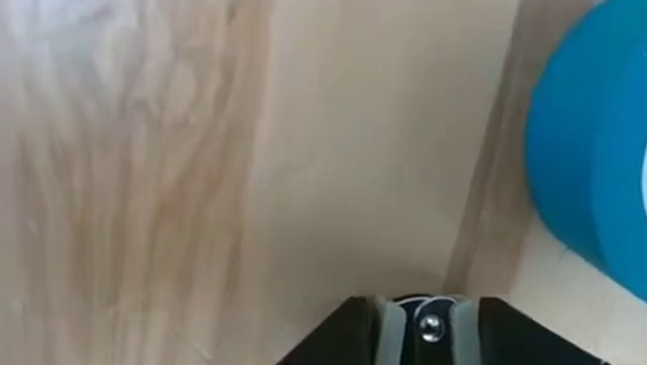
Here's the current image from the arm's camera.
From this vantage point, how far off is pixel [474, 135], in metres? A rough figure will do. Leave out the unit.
0.10

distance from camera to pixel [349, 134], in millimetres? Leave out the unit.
99

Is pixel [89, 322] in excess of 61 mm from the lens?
yes

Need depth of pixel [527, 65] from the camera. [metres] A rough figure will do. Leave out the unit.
0.10

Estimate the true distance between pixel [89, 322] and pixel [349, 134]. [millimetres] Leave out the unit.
62

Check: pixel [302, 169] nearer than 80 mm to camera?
no

